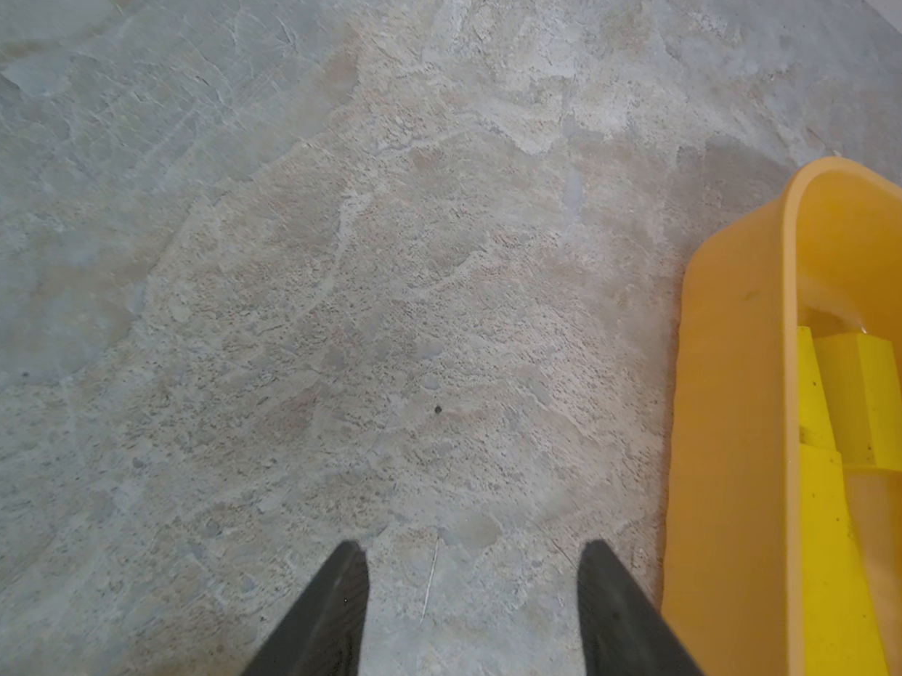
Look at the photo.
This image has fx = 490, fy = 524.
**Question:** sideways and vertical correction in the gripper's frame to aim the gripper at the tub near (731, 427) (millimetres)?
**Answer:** 92 mm right / 35 mm down

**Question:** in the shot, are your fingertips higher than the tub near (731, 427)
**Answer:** no

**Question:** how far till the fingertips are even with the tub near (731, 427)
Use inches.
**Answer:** 2.8 in

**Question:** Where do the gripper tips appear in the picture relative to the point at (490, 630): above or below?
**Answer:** above

